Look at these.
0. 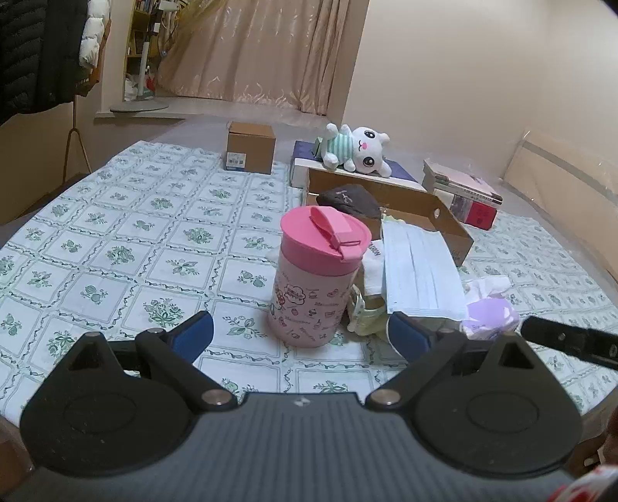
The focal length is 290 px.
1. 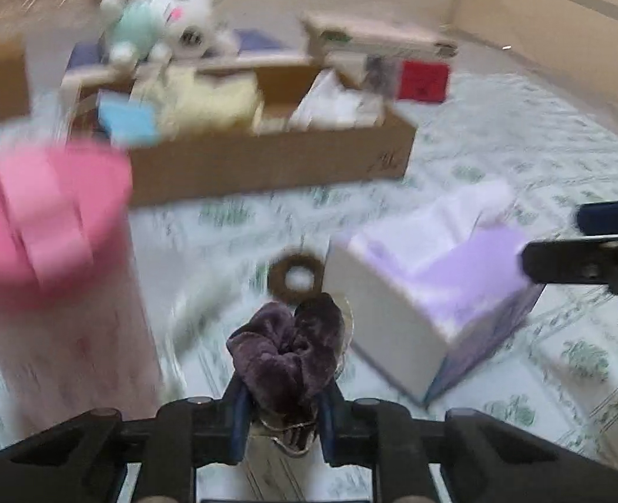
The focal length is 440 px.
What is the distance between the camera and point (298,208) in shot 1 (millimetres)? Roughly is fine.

396

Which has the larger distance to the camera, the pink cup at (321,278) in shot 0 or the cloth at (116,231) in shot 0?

cloth

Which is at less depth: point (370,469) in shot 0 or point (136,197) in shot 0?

point (370,469) in shot 0

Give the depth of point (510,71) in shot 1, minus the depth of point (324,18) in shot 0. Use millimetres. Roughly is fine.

-512

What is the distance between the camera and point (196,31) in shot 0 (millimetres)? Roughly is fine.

1659

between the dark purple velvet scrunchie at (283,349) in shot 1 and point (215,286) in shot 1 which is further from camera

point (215,286) in shot 1

